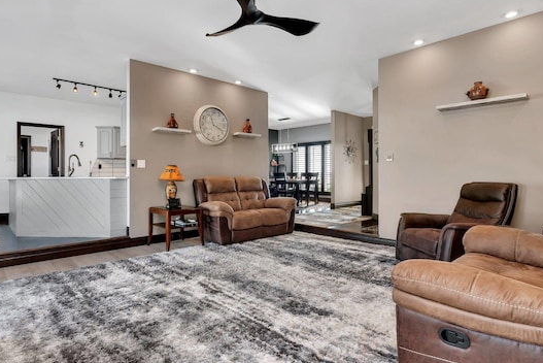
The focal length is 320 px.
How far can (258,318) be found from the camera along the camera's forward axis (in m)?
2.28

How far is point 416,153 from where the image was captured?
14.6 ft

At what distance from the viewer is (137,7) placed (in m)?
3.33

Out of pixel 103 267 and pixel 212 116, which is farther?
pixel 212 116

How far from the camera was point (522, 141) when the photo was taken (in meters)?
3.63

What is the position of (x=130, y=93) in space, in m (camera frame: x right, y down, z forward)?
(-2.05, -1.28, 4.68)

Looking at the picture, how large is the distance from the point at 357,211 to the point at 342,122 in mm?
2603

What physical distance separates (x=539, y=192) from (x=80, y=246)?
217 inches

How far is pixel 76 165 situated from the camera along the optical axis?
728 centimetres

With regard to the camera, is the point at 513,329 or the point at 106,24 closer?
the point at 513,329

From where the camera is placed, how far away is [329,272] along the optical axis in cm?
331

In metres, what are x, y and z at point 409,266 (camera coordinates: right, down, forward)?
(0.60, 0.37, 1.40)

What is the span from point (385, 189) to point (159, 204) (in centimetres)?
348

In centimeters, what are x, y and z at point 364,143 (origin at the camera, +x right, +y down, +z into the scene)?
(277, -112, 968)

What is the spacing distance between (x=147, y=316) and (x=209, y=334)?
57 cm

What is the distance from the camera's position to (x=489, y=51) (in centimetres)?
385

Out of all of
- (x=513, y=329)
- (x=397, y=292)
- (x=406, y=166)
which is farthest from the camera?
(x=406, y=166)

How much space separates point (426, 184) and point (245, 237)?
103 inches

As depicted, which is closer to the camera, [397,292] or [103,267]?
[397,292]

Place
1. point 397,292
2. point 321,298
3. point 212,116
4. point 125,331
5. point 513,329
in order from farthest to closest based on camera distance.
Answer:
point 212,116
point 321,298
point 125,331
point 397,292
point 513,329

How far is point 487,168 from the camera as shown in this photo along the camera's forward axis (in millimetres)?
3869

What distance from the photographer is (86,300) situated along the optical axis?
2.60m

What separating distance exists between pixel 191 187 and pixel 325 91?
342 cm
